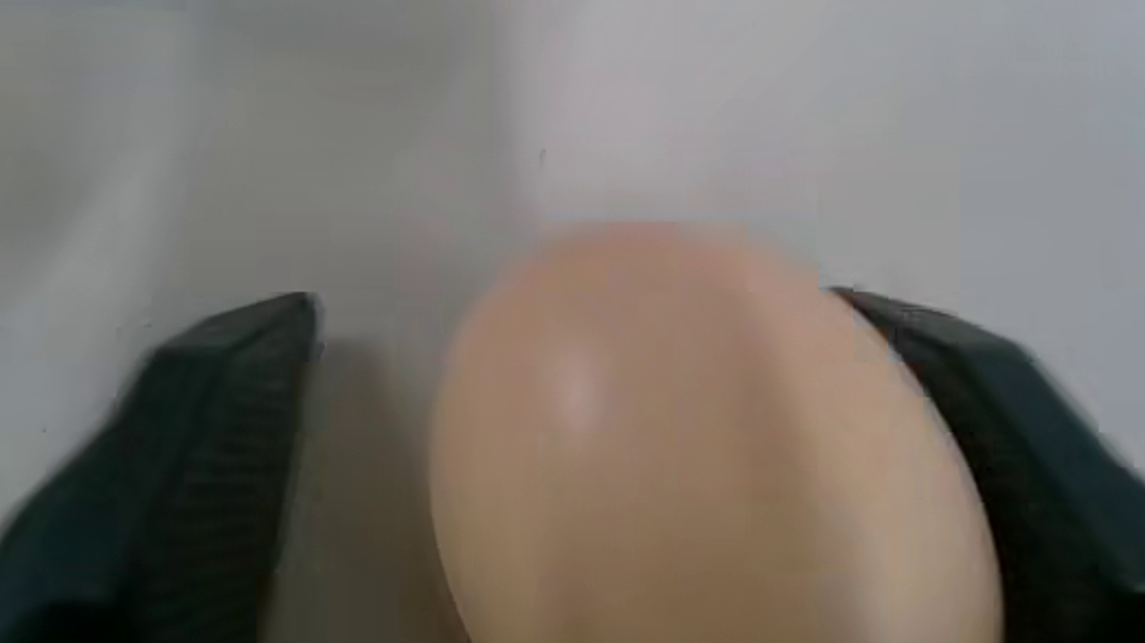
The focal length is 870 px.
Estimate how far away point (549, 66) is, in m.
0.13
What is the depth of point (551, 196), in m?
0.12
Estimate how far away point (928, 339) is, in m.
0.08
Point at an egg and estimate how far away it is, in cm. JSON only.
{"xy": [716, 536], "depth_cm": 6.2}
